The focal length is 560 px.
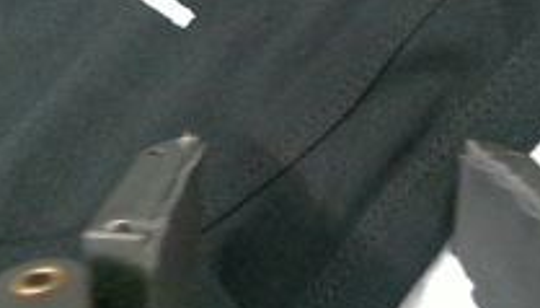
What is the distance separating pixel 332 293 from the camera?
3.48 inches

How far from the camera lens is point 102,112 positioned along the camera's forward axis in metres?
0.123

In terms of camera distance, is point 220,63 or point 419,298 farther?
point 220,63

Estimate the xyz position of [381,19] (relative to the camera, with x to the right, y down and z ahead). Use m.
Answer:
(0.022, -0.026, 0.109)

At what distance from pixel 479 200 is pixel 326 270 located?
1.01 inches

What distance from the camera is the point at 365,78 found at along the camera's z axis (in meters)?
0.102

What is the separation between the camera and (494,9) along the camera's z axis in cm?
10.1

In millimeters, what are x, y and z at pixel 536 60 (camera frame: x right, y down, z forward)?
(46, -16, 95)

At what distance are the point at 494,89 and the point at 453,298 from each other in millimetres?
36

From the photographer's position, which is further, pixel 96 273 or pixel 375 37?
pixel 375 37

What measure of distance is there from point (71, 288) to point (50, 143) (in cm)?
6.7

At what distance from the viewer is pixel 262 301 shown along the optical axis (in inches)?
3.57

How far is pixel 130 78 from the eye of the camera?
0.416ft

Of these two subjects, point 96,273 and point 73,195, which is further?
point 73,195

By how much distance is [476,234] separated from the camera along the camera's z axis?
0.273ft

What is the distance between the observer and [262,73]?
0.114 meters

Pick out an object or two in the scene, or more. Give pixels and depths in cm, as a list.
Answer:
- fabric (47, 86): 13.4 cm
